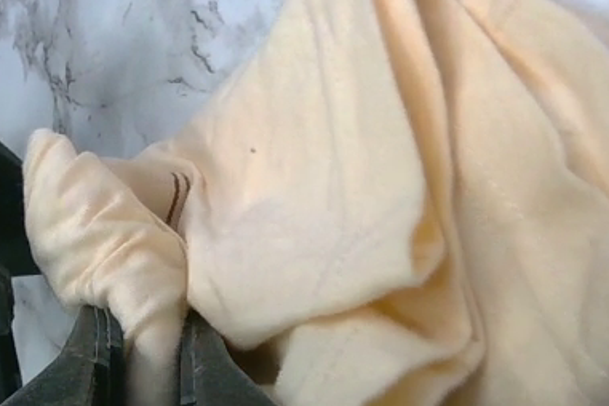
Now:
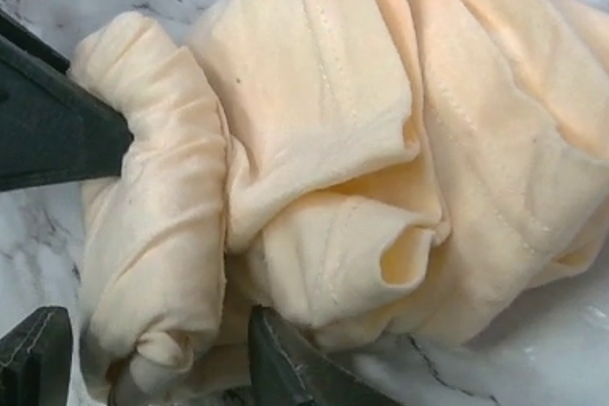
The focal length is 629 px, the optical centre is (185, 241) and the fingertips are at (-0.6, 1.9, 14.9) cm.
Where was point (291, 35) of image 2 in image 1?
[305, 103]
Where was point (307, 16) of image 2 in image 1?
[322, 82]
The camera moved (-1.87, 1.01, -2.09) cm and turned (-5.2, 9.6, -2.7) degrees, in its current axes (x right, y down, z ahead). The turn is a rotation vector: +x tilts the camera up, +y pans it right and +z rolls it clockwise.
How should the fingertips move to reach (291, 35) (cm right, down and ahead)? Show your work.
Same point in image 1: (305, 103)
Lens distortion: small
Corrected for the turn = (305, 103) rotated by (5.2, -9.6, 2.7) degrees = (207, 48)
Disparity in x = 207 − 291 = -84 px
Pixels from centre = 207 − 185 = 22 px
Depth = (focal length × move right − pixels from centre × move ahead) / disparity = (629 × (-1.87) − 22 × (-2.09)) / (-84) = (-1176.23 − (-45.98)) / (-84) = -1130.25 / (-84) = 13.5 cm
Right of the camera = (x − centre x) × depth / focal length = (291 − 185) × 13.5 / 629 = 2.3 cm
Down from the camera = (y − centre y) × depth / focal length = (35 − 241) × 13.5 / 629 = -4.4 cm
Offset = (right, down, depth) − fingertips = (2.3, -4.4, 13.5) − (-0.6, 1.9, 14.9) = (2.9, -6.3, -1.4) cm
Between the fingers? no
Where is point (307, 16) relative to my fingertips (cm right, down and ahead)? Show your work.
Same point in image 1: (322, 82)
Lens distortion: small
Corrected for the turn = (322, 82) rotated by (5.2, -9.6, 2.7) degrees = (225, 28)
Disparity in x = 225 − 307 = -82 px
Pixels from centre = 225 − 185 = 40 px
Depth = (focal length × move right − pixels from centre × move ahead) / disparity = (629 × (-1.87) − 40 × (-2.09)) / (-82) = (-1176.23 − (-83.6)) / (-82) = -1092.63 / (-82) = 13.3 cm
Right of the camera = (x − centre x) × depth / focal length = (307 − 185) × 13.3 / 629 = 2.6 cm
Down from the camera = (y − centre y) × depth / focal length = (16 − 241) × 13.3 / 629 = -4.8 cm
Offset = (right, down, depth) − fingertips = (2.6, -4.8, 13.3) − (-0.6, 1.9, 14.9) = (3.2, -6.7, -1.6) cm
Between the fingers? no
